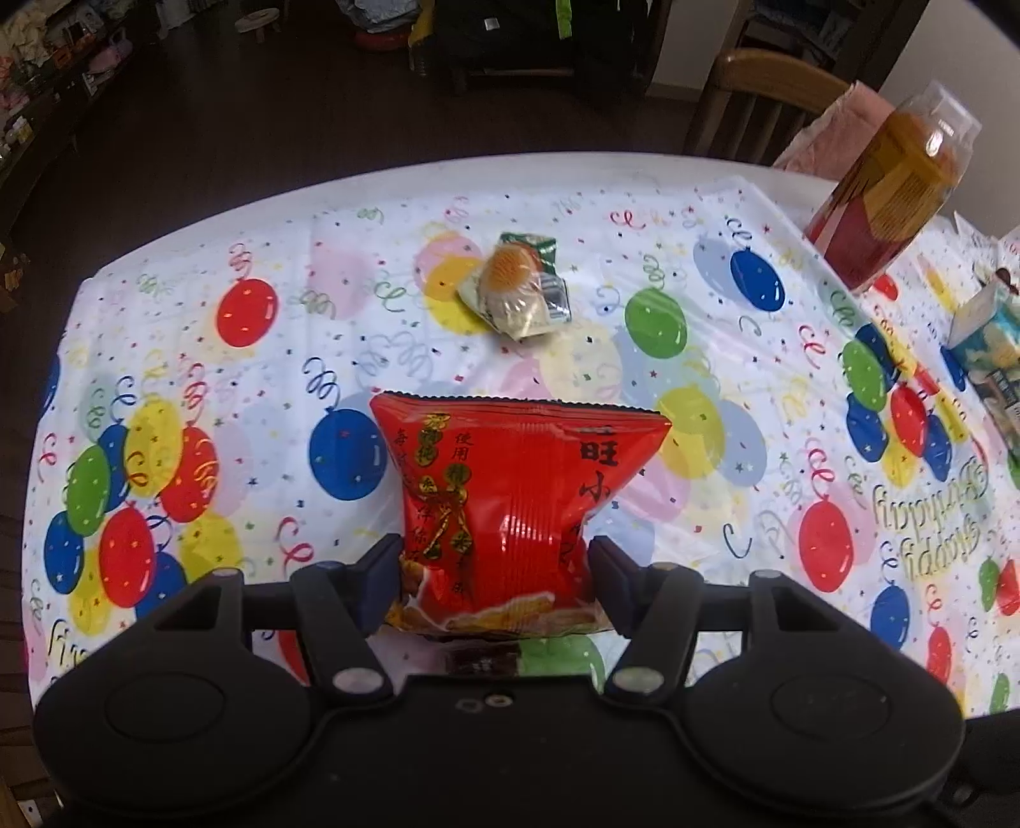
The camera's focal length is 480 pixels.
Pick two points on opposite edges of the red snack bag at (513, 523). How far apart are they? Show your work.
Actual size ~ 7.4 cm
Opposite edges: (507, 634), (521, 400)
Size in the image = sqrt((521 - 507)**2 + (634 - 400)**2) = 234 px
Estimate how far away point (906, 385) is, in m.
0.248
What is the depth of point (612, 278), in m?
0.260
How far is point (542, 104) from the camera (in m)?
1.422
